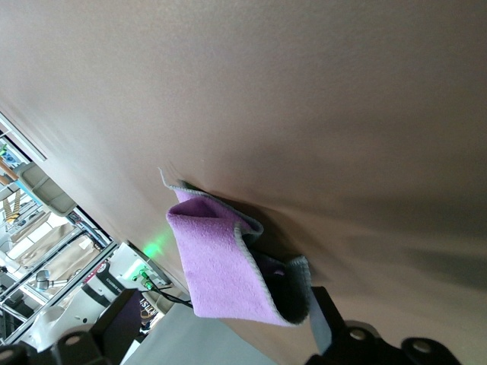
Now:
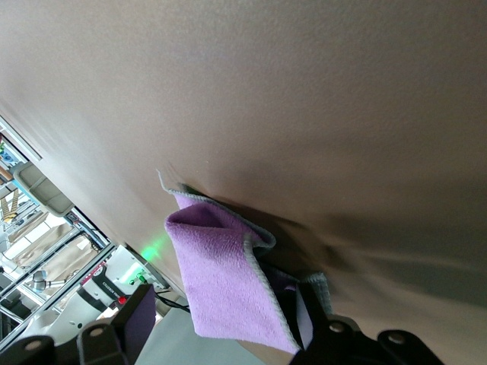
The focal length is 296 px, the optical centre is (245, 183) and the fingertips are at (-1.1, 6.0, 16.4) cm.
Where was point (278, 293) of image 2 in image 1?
[267, 275]
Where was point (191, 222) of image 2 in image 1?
[189, 213]
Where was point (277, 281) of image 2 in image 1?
[267, 267]
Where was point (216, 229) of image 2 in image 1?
[211, 218]
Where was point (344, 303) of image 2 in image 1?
[322, 282]
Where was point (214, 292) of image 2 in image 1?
[210, 275]
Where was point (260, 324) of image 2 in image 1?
[250, 301]
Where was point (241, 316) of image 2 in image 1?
[234, 295]
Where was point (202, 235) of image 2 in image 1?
[198, 224]
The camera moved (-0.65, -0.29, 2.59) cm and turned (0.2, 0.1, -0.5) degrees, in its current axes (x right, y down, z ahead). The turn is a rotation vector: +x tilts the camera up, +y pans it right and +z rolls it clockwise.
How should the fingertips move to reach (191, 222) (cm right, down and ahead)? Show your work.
Same point in image 1: (189, 213)
Lens distortion: small
With the camera's turn undone = (189, 213) rotated by (-0.2, -0.1, 0.5) degrees = (188, 214)
Shift in y = 214 − 222 = -8 px, too small to triangulate
Depth ≈ 21.0 cm
Right of the camera = (x − centre x) × depth ÷ focal length = (191 − 245) × 21.0 ÷ 296 = -3.8 cm
Down from the camera = (y − centre y) × depth ÷ focal length = (222 − 183) × 21.0 ÷ 296 = 2.8 cm
Offset = (right, down, depth) − fingertips = (-3.8, 2.8, 21.0) − (-1.1, 6.0, 16.4) = (-2.7, -3.2, 4.6) cm
Between the fingers? no
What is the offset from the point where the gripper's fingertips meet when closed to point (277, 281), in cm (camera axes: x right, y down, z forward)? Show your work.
Same point in image 1: (267, 267)
Lens distortion: small
With the camera's turn undone = (267, 267) rotated by (-0.2, -0.1, 0.5) degrees = (266, 268)
Shift in y = 268 − 281 = -13 px
Pixels from centre = 268 − 183 = 85 px
Depth = (focal length × move down − pixels from centre × move ahead) ÷ shift = (296 × (-0.29) − 85 × 2.59) ÷ (-13) = (-85.84 − 220.15) ÷ (-13) = -305.99 ÷ (-13) = 23.5 cm
Right of the camera = (x − centre x) × depth ÷ focal length = (277 − 245) × 23.5 ÷ 296 = 2.5 cm
Down from the camera = (y − centre y) × depth ÷ focal length = (281 − 183) × 23.5 ÷ 296 = 7.8 cm
Offset = (right, down, depth) − fingertips = (2.5, 7.8, 23.5) − (-1.1, 6.0, 16.4) = (3.6, 1.8, 7.1) cm
Between the fingers? no
